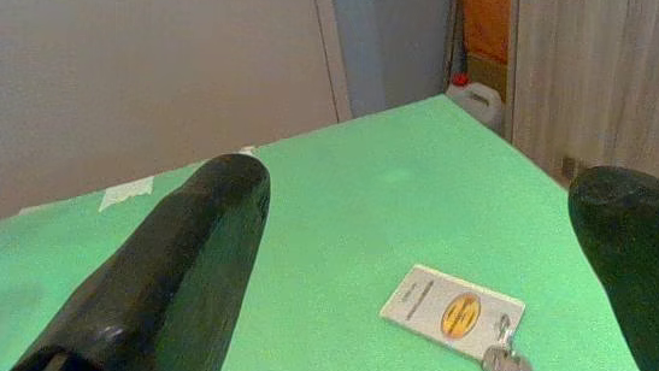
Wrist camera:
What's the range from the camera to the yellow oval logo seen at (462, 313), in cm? 31.3 cm.
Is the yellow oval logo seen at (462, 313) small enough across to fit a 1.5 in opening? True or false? True.
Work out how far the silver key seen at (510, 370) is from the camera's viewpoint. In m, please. 0.277 m.
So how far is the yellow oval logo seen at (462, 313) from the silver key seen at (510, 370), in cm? 4.7 cm.
